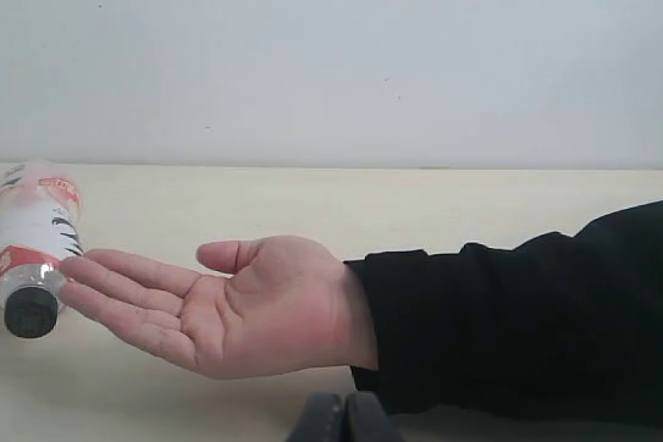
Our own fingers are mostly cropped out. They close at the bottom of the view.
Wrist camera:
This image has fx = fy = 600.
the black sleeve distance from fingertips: 20 cm
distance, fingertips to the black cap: 33 cm
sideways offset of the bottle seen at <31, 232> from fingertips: left by 21 cm
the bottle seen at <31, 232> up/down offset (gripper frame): down by 5 cm
